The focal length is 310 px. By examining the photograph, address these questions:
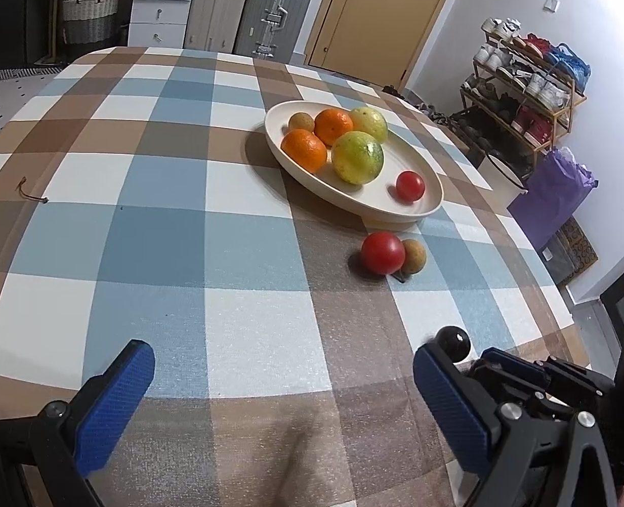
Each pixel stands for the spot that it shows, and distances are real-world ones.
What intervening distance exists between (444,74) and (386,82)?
0.544 meters

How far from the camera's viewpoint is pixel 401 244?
0.220 m

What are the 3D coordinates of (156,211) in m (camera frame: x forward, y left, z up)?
(0.194, 0.107, 0.029)

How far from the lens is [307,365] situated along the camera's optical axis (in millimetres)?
164

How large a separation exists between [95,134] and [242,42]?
1.688m

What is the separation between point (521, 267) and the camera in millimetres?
335

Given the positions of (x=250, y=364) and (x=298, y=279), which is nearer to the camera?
(x=250, y=364)

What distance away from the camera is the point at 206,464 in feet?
0.367

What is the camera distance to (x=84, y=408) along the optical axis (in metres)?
0.059

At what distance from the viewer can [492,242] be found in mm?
341

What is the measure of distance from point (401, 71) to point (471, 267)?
8.670 feet

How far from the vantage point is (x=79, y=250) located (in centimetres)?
15.3

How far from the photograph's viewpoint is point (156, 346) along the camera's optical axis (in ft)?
0.458

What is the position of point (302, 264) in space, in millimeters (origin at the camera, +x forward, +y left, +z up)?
(211, 6, -7)

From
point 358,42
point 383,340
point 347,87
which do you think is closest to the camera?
point 383,340

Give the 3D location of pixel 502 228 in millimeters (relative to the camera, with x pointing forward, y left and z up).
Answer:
(385, -274, 35)

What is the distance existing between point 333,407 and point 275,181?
18.4 centimetres

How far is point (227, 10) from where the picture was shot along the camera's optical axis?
50.81 inches

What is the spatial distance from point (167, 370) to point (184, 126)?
0.239 m

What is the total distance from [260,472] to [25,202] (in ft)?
0.773

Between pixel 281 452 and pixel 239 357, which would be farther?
pixel 239 357

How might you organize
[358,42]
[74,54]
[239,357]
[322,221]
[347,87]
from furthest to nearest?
[358,42] > [74,54] > [347,87] > [322,221] > [239,357]

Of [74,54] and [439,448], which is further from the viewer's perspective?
[74,54]
